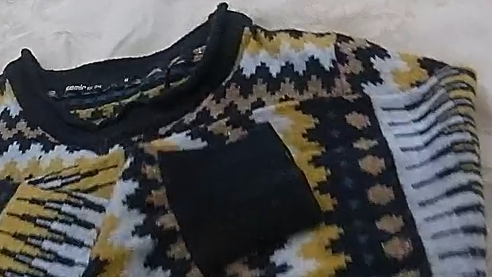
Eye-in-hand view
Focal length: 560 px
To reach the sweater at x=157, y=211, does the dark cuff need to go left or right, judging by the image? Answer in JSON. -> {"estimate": "left"}
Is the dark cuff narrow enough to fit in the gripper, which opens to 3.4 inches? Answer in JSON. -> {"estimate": true}
